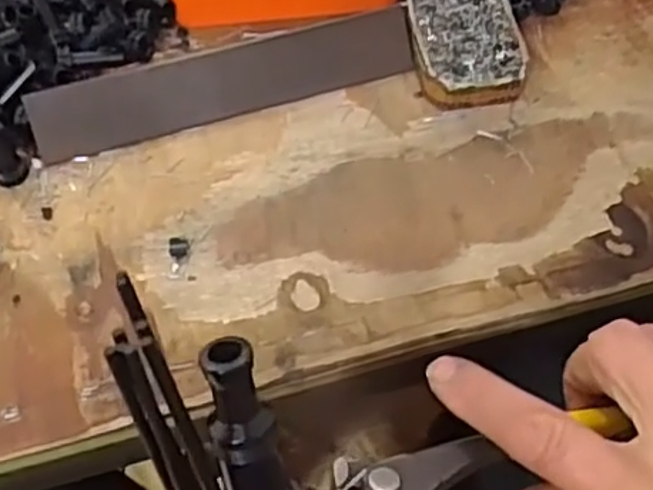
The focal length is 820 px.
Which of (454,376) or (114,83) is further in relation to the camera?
(114,83)

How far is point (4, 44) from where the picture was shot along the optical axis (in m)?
0.47

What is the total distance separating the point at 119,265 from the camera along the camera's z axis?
42.3 cm

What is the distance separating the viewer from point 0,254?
425 millimetres

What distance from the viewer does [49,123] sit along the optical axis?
450 millimetres

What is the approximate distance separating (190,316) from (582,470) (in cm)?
22.8

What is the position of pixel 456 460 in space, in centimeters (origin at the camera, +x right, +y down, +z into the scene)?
(4.0, 6.7, 25.3)

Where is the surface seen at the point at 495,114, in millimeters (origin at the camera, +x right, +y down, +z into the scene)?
(97, -75, 470)

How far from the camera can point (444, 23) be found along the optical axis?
1.594ft

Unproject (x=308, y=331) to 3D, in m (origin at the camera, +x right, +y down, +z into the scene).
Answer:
(-0.009, 0.042, 0.401)

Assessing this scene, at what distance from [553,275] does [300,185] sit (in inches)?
5.61

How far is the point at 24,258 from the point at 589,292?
0.938 feet

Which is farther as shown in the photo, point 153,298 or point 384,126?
point 384,126

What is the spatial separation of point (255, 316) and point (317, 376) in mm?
43

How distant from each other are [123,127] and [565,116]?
0.820ft

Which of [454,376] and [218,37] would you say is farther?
[218,37]

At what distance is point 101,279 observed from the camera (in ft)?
1.38

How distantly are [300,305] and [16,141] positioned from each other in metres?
0.18

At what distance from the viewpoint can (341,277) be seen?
1.372ft

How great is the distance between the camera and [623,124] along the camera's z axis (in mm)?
463

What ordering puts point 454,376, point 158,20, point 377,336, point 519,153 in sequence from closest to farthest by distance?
point 454,376 < point 377,336 < point 519,153 < point 158,20

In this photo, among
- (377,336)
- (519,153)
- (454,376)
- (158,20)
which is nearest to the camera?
(454,376)

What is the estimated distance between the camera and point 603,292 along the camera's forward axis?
0.41 metres
